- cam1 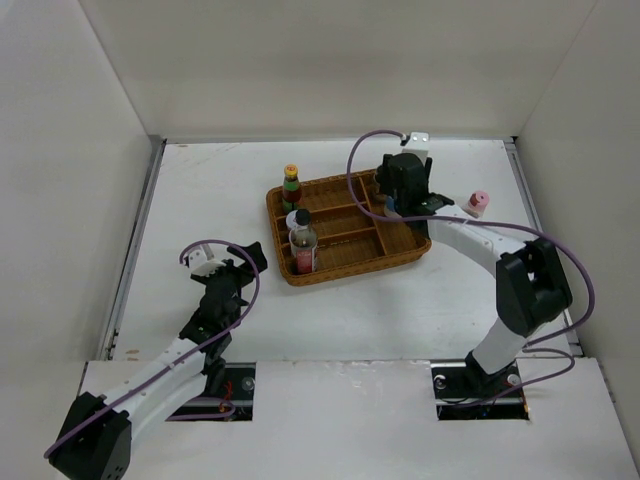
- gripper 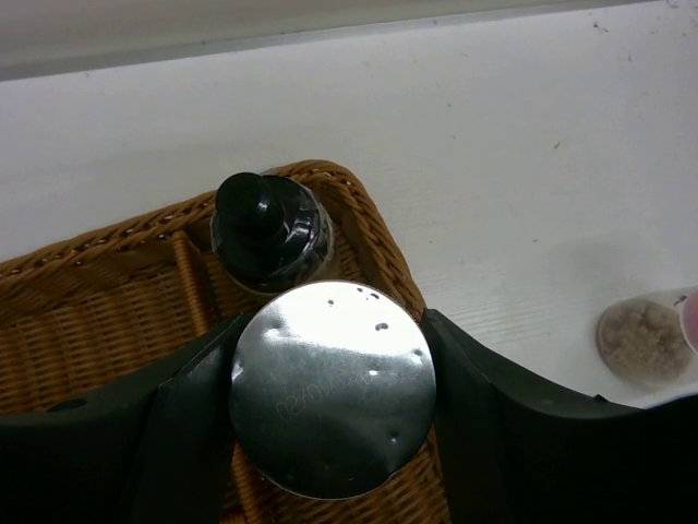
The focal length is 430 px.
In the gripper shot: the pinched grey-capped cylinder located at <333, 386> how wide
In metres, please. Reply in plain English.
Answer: Just about 0.052 m.
